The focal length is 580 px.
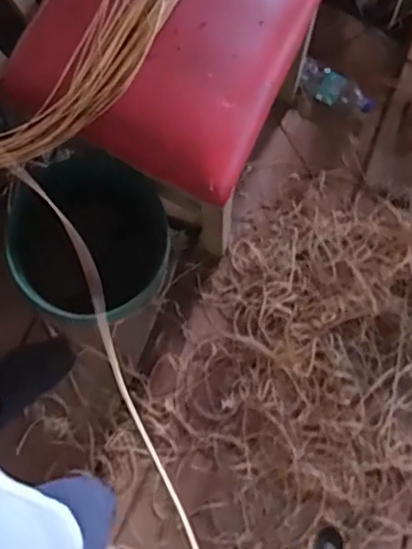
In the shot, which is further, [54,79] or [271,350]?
[271,350]

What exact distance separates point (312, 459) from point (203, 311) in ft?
1.179

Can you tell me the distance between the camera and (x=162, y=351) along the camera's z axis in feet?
4.253

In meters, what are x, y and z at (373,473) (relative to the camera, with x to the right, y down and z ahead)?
(0.328, 0.383, 1.304)

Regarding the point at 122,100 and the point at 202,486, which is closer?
the point at 122,100

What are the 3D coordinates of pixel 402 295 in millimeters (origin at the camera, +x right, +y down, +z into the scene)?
(423, 35, 1346)

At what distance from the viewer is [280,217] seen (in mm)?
1342

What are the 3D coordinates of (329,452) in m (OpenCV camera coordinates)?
(0.244, 0.347, 1.302)

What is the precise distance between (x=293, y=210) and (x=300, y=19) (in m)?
0.457

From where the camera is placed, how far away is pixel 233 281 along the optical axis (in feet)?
4.346

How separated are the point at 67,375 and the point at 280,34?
0.807 m

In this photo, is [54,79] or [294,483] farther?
[294,483]

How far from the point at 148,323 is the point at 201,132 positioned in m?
0.523

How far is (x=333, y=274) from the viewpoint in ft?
4.289

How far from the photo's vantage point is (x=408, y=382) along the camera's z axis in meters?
1.343

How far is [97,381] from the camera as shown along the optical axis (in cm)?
127.0

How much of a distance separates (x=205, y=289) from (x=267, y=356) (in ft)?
0.621

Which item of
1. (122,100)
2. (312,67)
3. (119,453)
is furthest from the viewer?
(312,67)

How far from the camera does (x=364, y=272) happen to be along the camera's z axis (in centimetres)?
131.0

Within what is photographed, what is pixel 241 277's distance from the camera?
1.320 meters

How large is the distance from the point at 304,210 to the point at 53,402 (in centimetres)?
67.7

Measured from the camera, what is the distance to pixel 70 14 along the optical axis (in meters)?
0.952

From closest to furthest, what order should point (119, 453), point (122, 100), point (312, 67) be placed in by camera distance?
point (122, 100) → point (119, 453) → point (312, 67)
